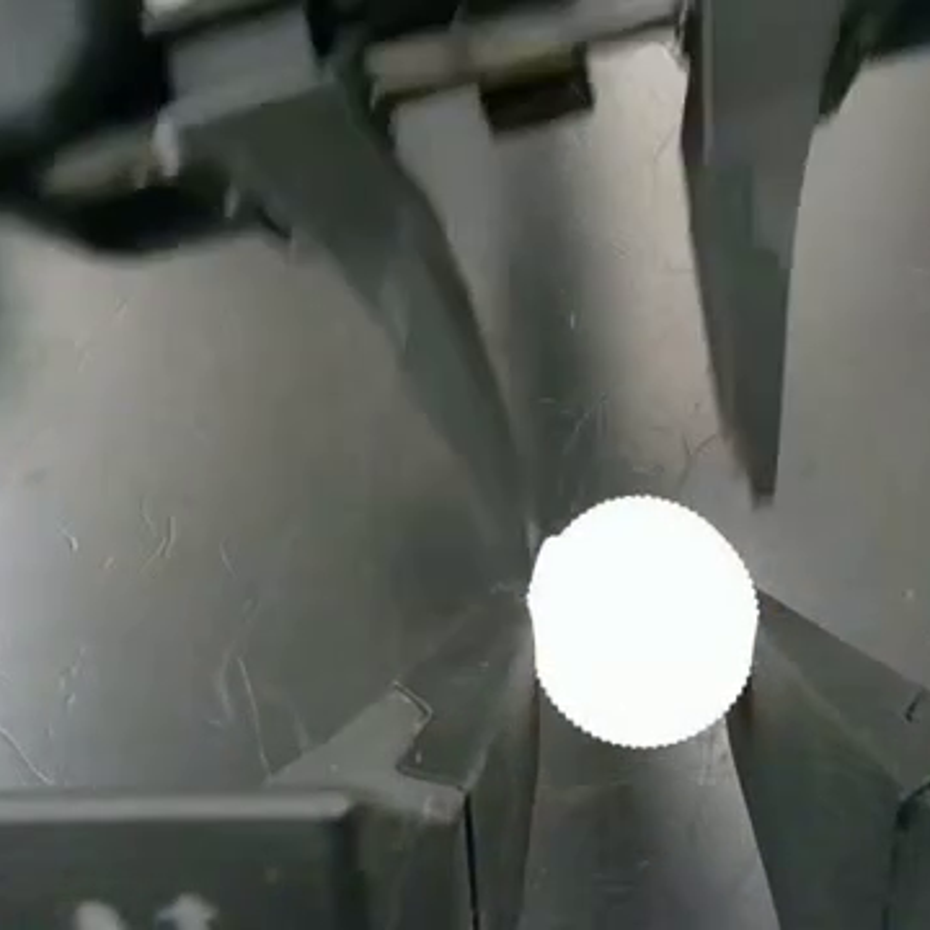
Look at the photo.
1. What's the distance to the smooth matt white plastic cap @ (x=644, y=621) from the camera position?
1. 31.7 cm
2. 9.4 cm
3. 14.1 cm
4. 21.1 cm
2
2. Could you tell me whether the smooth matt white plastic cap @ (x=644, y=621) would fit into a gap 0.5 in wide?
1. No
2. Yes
1
